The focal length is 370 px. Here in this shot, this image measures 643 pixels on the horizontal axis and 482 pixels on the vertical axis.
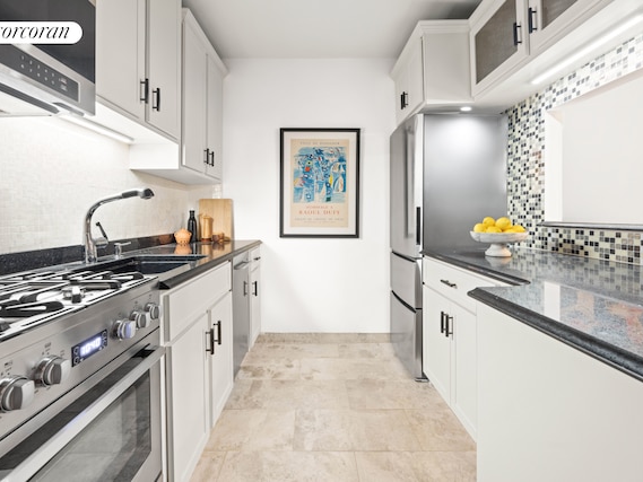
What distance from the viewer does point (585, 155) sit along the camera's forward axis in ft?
6.10

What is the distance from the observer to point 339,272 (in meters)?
3.48

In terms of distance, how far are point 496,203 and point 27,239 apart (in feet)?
8.57

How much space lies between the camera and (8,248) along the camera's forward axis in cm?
137

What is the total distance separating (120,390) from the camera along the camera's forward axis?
99 centimetres

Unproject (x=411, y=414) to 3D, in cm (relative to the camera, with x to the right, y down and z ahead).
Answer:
(52, 100, 215)

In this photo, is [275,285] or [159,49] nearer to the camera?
[159,49]

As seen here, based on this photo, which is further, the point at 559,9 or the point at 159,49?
the point at 159,49

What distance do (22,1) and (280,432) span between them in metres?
1.99

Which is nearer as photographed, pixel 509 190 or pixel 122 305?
pixel 122 305

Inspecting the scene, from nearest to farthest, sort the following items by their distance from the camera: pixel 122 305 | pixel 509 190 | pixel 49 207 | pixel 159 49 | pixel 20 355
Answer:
pixel 20 355
pixel 122 305
pixel 49 207
pixel 159 49
pixel 509 190

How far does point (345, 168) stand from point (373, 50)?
105 centimetres

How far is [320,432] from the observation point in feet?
6.44

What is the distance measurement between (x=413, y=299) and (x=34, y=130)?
2279 mm

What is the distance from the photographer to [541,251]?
90.3 inches

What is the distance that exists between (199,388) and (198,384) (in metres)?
0.03

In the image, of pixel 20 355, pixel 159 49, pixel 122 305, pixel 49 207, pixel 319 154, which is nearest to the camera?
pixel 20 355

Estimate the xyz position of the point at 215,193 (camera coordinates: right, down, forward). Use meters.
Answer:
(-0.98, -0.44, 3.43)

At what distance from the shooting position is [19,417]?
0.68 metres

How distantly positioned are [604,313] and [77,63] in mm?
1610

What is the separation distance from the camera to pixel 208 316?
1.82m

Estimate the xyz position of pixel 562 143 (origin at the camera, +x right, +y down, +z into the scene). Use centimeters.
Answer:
(132, -53, 205)

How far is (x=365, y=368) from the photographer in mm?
2825
